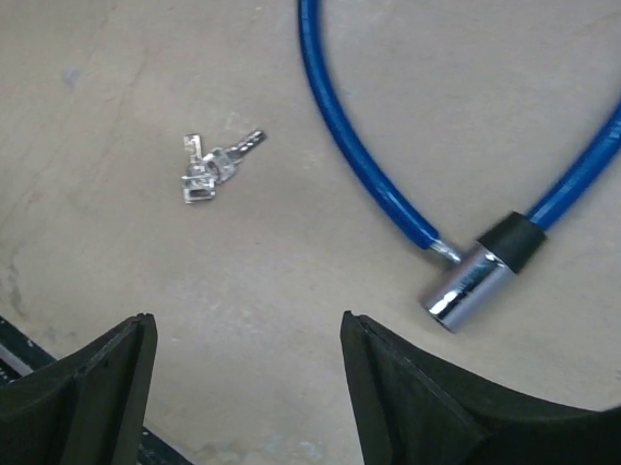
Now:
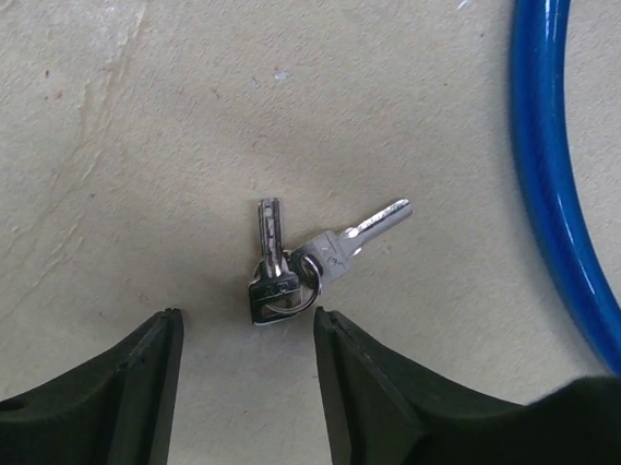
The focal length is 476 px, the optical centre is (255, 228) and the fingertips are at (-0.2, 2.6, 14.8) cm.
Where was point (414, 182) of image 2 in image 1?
[267, 117]
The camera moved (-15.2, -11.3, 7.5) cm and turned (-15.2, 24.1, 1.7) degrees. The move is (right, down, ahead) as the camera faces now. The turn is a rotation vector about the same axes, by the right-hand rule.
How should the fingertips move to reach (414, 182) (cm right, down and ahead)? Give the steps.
In image 1: (267, 117)
Lens distortion: small
Without the rotation = (267, 117) rotated by (15.2, -24.1, -1.7) degrees = (38, -45)
Parallax in x = 38 − 414 = -376 px
Pixels from centre = 38 − 255 = -217 px
Depth = (focal length × move right − pixels from centre × move ahead) / parallax = (476 × (-15.2) − (-217) × 7.5) / (-376) = (-7235.2 − (-1627.5)) / (-376) = -5607.7 / (-376) = 14.9 cm
Right of the camera = (x − centre x) × depth / focal length = (414 − 255) × 14.9 / 476 = 5.0 cm
Down from the camera = (y − centre y) × depth / focal length = (182 − 228) × 14.9 / 476 = -1.4 cm
From the fingertips = (right, down, depth) − fingertips = (5.0, -1.4, 14.9) − (-0.2, 2.6, 14.8) = (5.2, -4.0, 0.1) cm
Would the fingertips close on that exact spot? no
